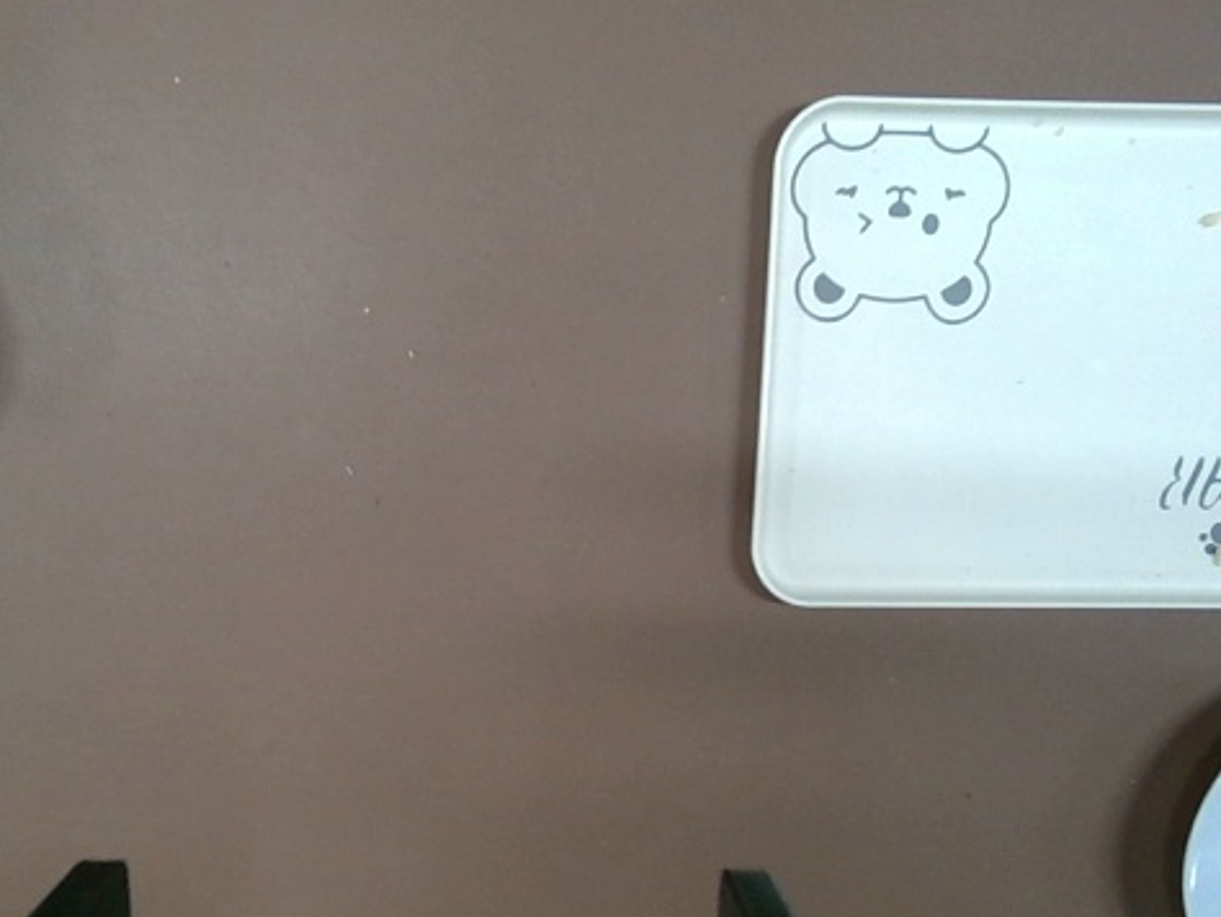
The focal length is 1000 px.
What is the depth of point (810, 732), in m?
0.575
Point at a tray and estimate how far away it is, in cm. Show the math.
Pixel: (1034, 351)
Endpoints: (1028, 603), (1032, 103)
Apparent size = sqrt((1032 - 1028)^2 + (603 - 103)^2) = 500 px
Actual size ≈ 26.7 cm
Distance = focal length * actual size / apparent size = 1000 * 26.7 / 500 = 53.4 cm
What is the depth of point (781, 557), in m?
0.554
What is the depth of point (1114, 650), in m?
0.571
